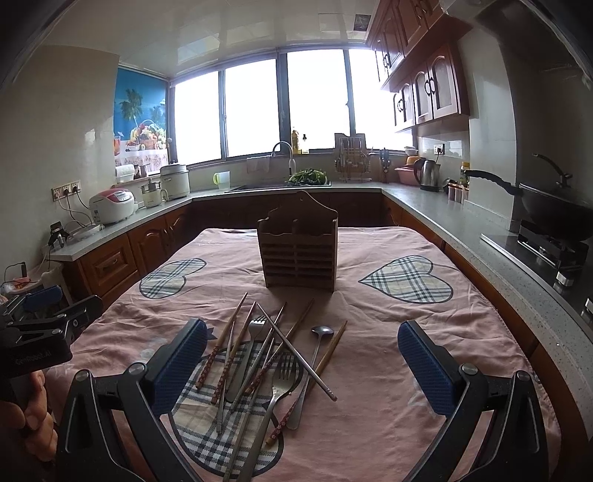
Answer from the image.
Prompt: Give a pixel on a spoon, and its distance along the optical axis in cm. Don't guess: give N/A if it isn't shown.
Response: (313, 356), 28.9cm

Prompt: i need the depth for the table @ (463, 326)
Measure in cm. Don't guess: give N/A if it isn't shown.
Response: 29.6

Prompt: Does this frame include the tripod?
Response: No.

Prompt: need width of the slatted wooden utensil holder
Measure in cm. Don't guess: give N/A if it isn't shown.
Response: 15.1

